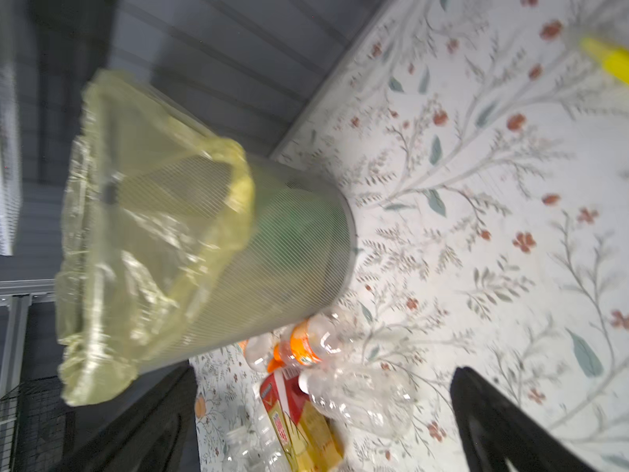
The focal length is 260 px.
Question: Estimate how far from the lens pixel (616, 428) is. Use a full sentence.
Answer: From the lens, pixel (616, 428) is about 190 millimetres away.

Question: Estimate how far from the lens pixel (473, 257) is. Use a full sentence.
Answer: From the lens, pixel (473, 257) is about 263 millimetres away.

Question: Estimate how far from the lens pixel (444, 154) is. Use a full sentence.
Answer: From the lens, pixel (444, 154) is about 287 millimetres away.

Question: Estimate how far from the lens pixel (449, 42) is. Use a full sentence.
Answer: From the lens, pixel (449, 42) is about 287 millimetres away.

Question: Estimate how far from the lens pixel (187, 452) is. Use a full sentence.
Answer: From the lens, pixel (187, 452) is about 772 millimetres away.

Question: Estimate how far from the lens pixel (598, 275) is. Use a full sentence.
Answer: From the lens, pixel (598, 275) is about 198 millimetres away.

